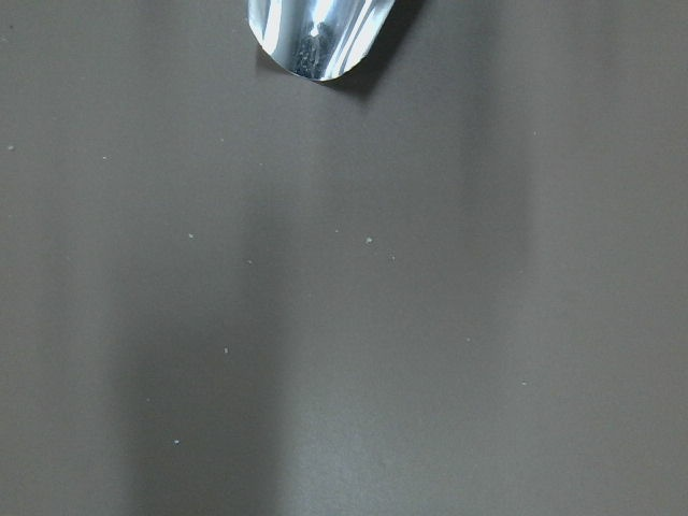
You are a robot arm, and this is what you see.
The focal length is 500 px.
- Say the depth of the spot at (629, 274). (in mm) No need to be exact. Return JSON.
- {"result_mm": 287}
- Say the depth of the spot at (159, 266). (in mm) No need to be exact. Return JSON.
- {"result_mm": 290}
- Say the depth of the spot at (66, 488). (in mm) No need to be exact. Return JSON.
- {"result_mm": 289}
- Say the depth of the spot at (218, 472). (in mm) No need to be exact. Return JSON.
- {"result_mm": 289}
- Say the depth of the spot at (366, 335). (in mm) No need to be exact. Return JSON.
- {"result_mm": 288}
